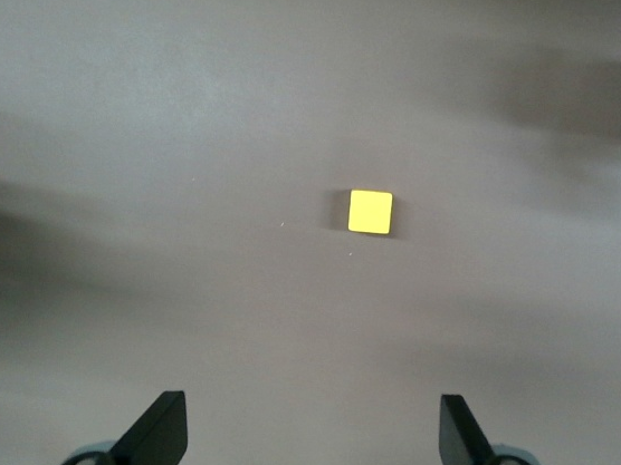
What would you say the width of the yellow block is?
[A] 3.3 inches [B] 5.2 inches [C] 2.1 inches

C

